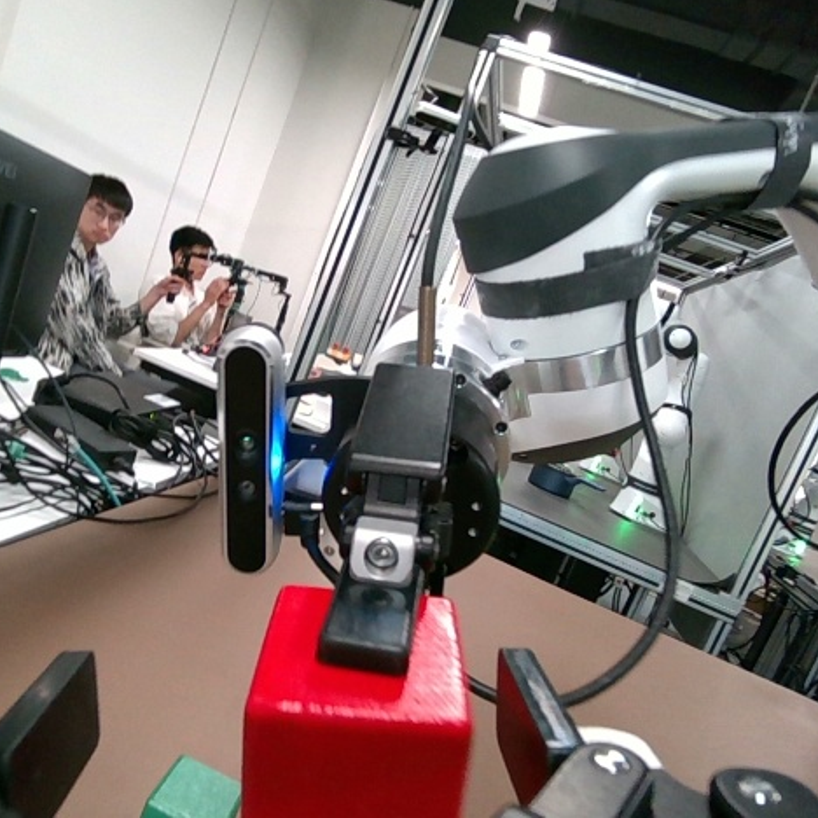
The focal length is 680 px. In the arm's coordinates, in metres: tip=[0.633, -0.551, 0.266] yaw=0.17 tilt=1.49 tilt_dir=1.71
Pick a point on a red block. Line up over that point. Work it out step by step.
Red block: at (341, 740)
Going straight down, the gripper lands at: (298, 662)
Error right in the image ≈ 0.011 m
Error up in the image ≈ -0.026 m
Image right, in the arm's axes = (cos(yaw), sin(yaw)) = (cos(0.17), sin(0.17)) = (0.986, 0.169)
Image up, in the arm's axes = (-sin(yaw), cos(yaw)) = (-0.169, 0.986)
Move = error right * image right + error up * image up = 0.011 * (0.986, 0.169) + (-0.026) * (-0.169, 0.986) = (0.015, -0.024) m
Target = tip + move = (0.633, -0.551) + (0.015, -0.024) = (0.648, -0.575) m
Length of the move = sqrt(0.015^2 + (-0.024)^2) = 0.028 m
Lined up to begin with (within 0.02 m)? 0.028 >= 0.02, so no
